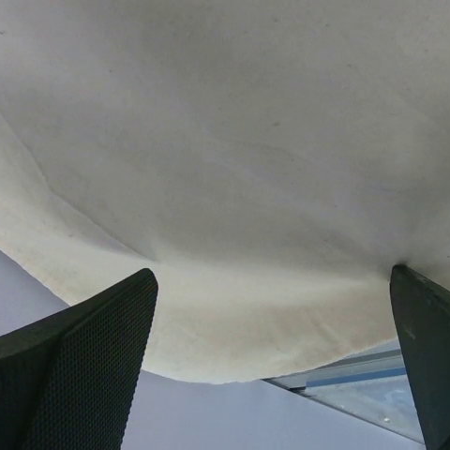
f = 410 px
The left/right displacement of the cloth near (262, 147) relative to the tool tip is 0.2 centimeters to the left.
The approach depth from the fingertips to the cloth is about 1.2 centimeters.
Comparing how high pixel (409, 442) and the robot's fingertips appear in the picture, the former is lower.
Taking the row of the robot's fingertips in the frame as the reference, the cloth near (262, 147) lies above it.
